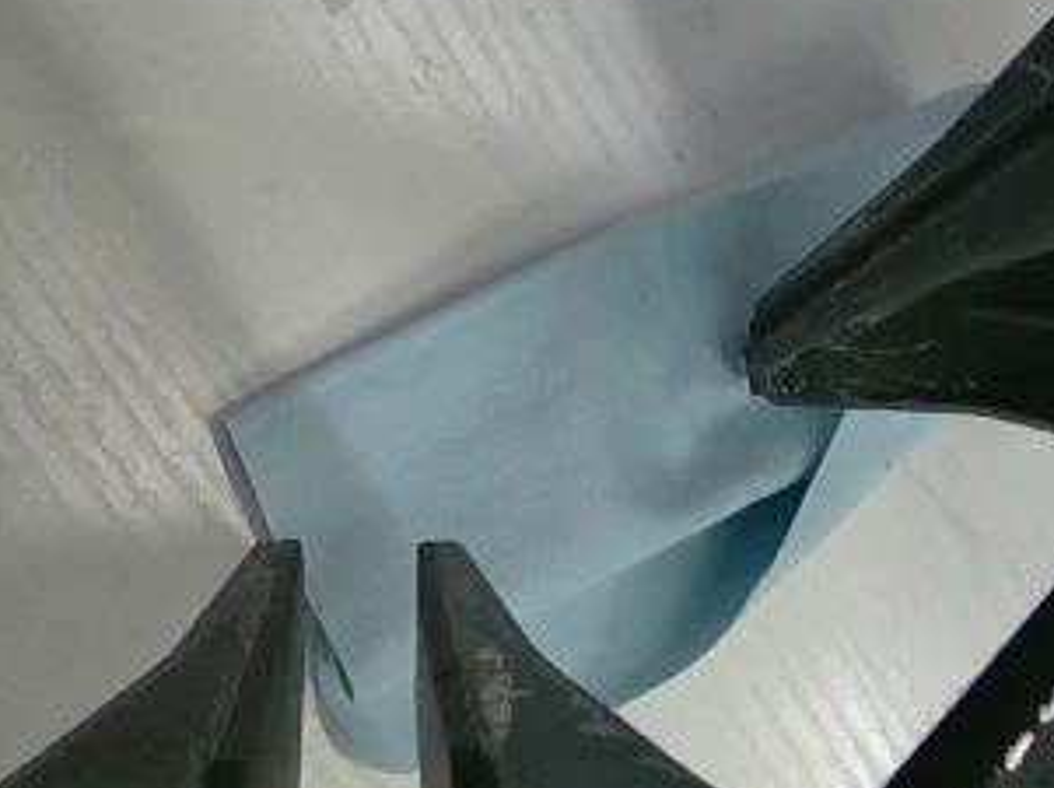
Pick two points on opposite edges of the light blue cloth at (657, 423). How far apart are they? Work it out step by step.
Actual size ≈ 5.8 cm
Endpoints: (576, 247), (740, 603)
Size in the image = √((740 − 576)² + (603 − 247)²) = 392 px
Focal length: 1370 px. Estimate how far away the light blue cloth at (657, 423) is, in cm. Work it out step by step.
Depth = focal length × actual size / size in the image = 1370 × 5.8 / 392 = 20.3 cm
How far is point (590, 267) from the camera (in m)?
0.193
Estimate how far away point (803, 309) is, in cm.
18.0
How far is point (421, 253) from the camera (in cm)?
18.5
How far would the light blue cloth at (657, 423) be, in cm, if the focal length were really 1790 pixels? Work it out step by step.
Depth = focal length × actual size / size in the image = 1790 × 5.8 / 392 = 26.5 cm
